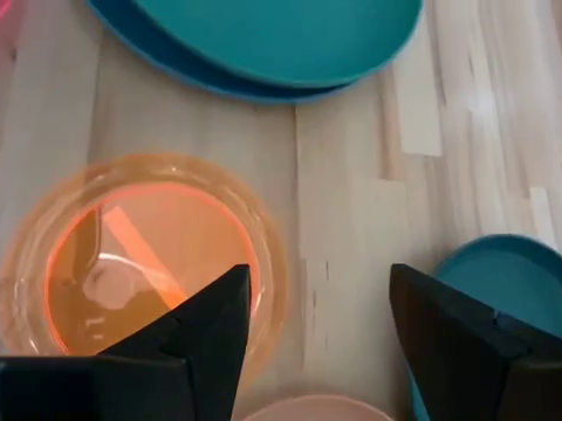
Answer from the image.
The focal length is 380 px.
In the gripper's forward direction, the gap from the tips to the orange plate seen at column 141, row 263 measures 10.8 centimetres.
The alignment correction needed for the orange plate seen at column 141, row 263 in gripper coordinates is 10.2 centimetres left and 5.4 centimetres down.
